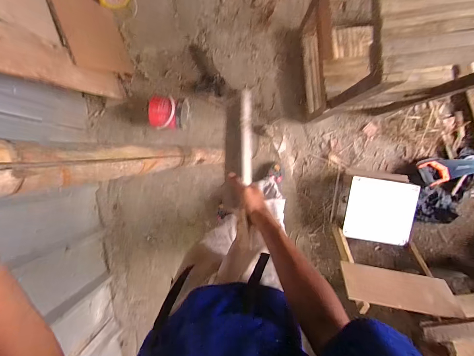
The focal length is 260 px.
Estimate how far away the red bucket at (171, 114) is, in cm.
127.3
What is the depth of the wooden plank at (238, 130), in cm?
64.2
